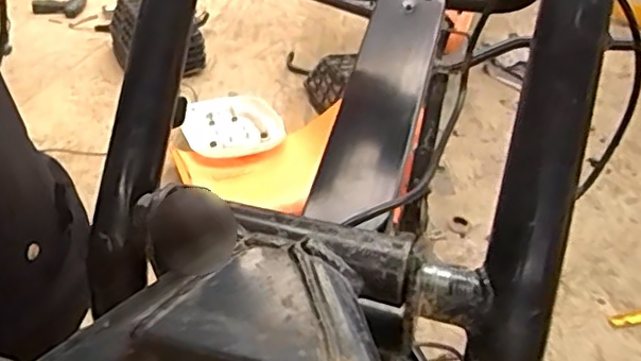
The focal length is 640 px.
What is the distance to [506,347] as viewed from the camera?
0.969 feet

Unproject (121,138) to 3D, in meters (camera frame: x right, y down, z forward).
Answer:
(-0.106, -0.023, 0.328)

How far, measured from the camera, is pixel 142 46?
1.105ft

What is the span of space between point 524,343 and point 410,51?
31.3cm

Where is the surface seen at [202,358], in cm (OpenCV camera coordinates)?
(-4.6, 6.6, 24.8)

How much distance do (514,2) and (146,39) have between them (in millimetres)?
325

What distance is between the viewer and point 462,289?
0.871 feet

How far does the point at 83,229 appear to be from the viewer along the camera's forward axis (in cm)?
67.2

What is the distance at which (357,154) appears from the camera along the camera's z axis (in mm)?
813

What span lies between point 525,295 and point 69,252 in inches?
19.42

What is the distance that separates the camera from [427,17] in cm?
53.6

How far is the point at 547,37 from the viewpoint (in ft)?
0.995

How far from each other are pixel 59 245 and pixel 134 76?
14.04 inches

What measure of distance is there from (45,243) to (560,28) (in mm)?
502

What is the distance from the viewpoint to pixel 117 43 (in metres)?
1.974

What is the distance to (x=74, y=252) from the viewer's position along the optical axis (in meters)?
0.658

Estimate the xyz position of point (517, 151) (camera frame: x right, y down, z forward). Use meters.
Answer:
(0.089, -0.015, 0.304)

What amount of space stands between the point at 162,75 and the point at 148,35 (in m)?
0.024
